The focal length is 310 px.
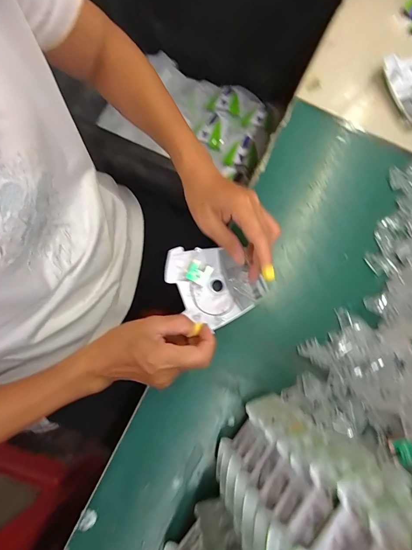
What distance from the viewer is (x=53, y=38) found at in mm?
322

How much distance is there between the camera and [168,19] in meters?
0.832

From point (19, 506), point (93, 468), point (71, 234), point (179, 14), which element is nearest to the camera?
point (71, 234)

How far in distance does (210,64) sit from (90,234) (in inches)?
27.76

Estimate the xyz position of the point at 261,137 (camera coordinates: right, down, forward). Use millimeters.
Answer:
(143, -352, 816)

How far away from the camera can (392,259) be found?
401 millimetres

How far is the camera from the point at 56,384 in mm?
311

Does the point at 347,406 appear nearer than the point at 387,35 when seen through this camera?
Yes

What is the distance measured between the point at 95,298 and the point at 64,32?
30.5cm

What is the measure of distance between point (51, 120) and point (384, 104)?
1.474ft

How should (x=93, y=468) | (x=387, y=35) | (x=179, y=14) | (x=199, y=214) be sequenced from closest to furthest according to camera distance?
(x=199, y=214), (x=387, y=35), (x=179, y=14), (x=93, y=468)

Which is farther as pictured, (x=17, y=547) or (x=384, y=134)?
(x=17, y=547)

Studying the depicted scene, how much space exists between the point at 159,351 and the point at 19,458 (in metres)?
0.845

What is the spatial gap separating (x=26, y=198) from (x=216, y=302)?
0.731ft

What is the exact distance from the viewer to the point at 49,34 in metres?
0.315

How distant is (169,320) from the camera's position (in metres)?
0.331

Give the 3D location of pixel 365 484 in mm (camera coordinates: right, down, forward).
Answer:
(98, 129, 186)

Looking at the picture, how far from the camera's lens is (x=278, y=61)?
30.62 inches

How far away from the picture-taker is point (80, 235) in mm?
416

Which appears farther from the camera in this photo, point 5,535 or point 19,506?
point 19,506

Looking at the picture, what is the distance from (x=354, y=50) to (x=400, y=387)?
486 millimetres

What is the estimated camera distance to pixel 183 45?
86.9 cm

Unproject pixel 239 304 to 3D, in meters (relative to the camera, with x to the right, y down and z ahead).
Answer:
(0.040, 0.036, 0.372)
